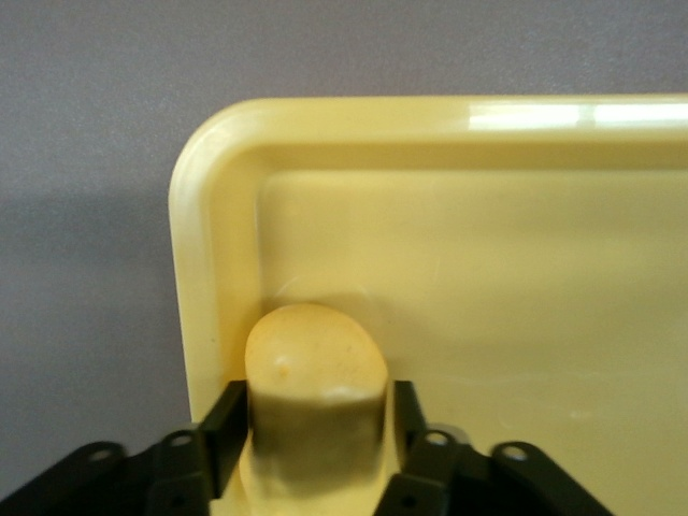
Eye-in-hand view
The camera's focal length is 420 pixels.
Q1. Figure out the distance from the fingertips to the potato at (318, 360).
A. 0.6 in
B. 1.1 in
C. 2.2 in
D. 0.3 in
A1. B

